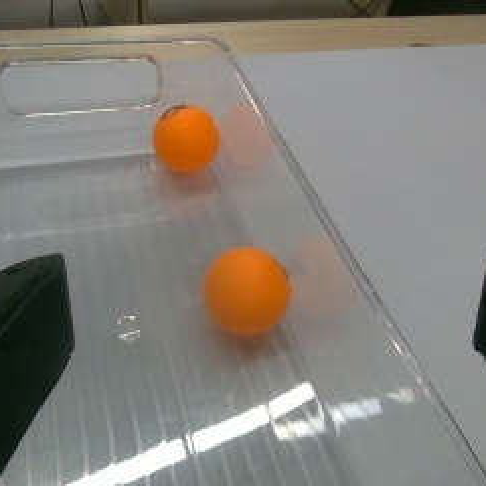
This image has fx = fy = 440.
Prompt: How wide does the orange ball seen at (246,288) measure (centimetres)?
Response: About 3.8 cm

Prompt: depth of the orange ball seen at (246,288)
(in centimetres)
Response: About 18.8 cm

